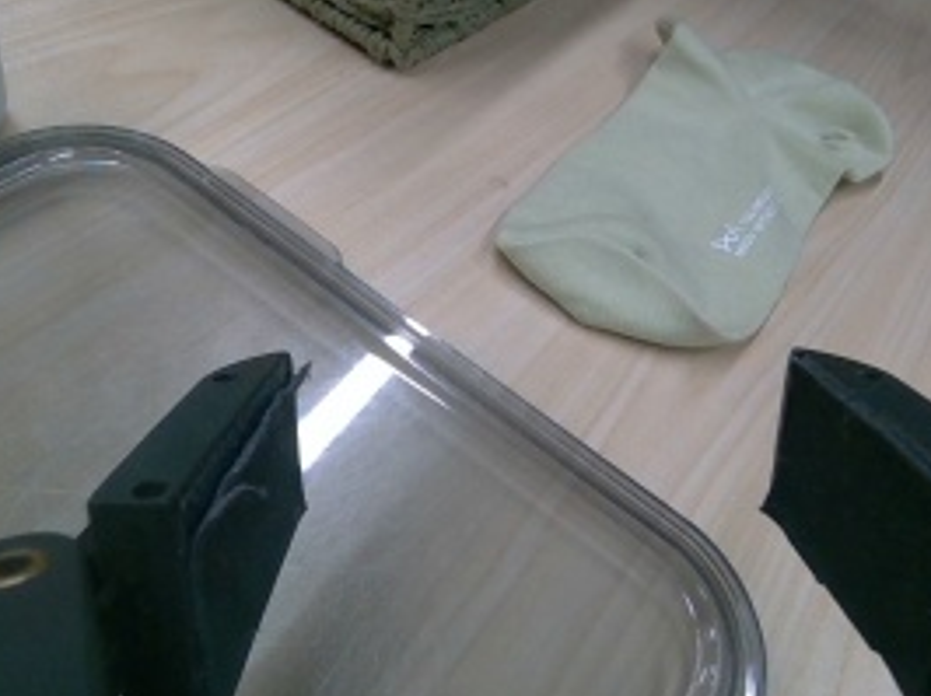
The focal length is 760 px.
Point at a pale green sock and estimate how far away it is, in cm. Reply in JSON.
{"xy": [705, 197], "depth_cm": 24.3}
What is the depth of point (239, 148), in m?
0.205
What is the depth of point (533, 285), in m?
0.203
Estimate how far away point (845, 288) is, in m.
0.237
